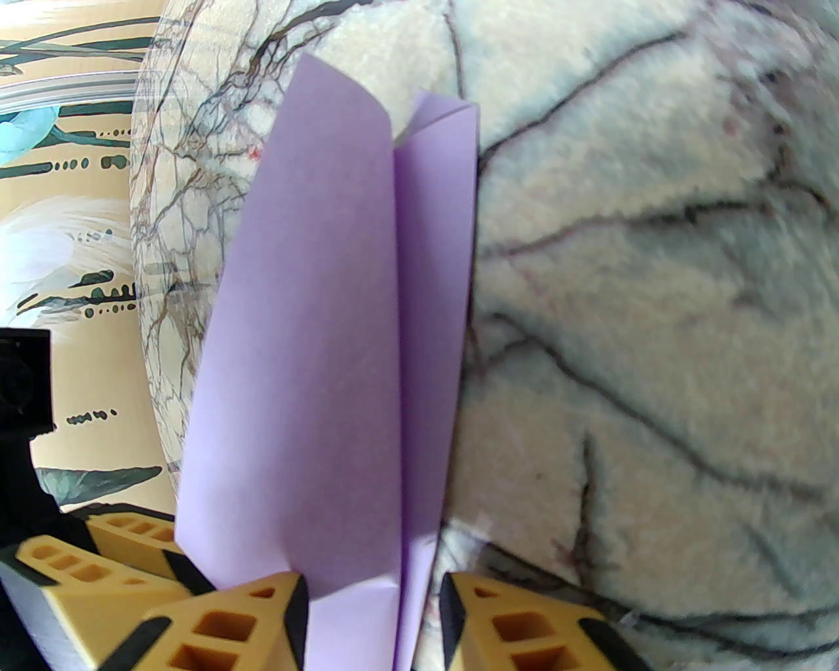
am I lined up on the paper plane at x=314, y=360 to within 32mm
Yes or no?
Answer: no
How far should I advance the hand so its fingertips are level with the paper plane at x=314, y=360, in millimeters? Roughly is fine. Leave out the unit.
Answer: 13
